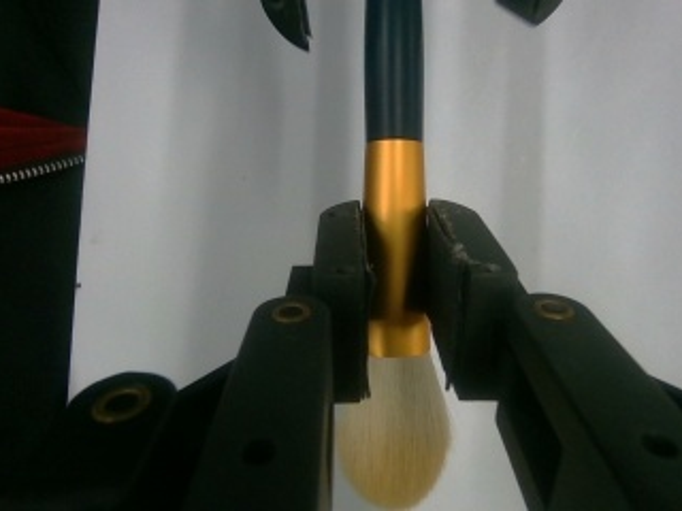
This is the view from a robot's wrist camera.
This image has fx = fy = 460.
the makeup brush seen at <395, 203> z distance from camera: 86 mm
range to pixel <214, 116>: 195 mm
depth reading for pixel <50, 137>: 211 mm
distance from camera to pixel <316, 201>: 187 mm
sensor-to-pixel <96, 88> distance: 203 mm
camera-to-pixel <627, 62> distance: 177 mm
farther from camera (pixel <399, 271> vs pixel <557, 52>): pixel <557, 52>
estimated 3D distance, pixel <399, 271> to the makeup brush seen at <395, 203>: 13 mm
